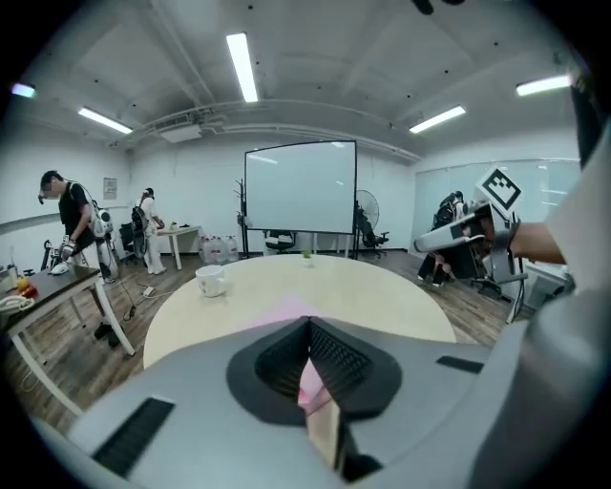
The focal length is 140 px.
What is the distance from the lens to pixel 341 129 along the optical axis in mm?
2995

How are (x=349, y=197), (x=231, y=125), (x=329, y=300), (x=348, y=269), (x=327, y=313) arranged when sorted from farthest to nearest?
(x=231, y=125) > (x=349, y=197) > (x=348, y=269) > (x=329, y=300) > (x=327, y=313)

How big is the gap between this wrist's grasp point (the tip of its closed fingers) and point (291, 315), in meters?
0.287

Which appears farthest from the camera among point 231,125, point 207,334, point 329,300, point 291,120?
point 291,120

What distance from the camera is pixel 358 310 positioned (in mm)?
390

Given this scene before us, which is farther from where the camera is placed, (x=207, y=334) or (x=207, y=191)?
(x=207, y=191)

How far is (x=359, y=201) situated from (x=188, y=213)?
3.831 m

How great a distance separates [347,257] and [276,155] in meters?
2.770

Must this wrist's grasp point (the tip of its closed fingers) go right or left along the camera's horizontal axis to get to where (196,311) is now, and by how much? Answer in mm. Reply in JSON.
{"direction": "left", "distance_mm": 337}

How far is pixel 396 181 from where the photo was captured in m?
3.439

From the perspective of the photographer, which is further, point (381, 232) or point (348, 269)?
point (381, 232)

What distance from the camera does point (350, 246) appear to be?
368.7 cm

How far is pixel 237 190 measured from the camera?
2.979 metres

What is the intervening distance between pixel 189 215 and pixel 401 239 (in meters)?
5.769

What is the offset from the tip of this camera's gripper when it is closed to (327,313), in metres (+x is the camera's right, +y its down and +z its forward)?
(0.056, 0.139, 0.274)

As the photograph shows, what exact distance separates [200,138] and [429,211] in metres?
6.051

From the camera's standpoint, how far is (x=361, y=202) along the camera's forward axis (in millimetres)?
2353

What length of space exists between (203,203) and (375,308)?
3.828m

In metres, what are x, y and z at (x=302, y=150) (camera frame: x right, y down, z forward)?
(-0.034, -0.952, 1.272)

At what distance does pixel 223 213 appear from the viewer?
304.5 centimetres

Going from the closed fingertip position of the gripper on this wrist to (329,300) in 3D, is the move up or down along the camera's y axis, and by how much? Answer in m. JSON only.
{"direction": "down", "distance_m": 0.126}

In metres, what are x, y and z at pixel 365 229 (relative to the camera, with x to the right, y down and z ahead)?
(1.370, -0.380, 3.152)

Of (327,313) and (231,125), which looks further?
(231,125)

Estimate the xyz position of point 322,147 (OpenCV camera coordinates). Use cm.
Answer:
(16.0, -95.2, 122.1)

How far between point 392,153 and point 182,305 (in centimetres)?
446.1

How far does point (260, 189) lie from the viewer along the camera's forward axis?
147.2 cm

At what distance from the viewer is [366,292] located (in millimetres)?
496
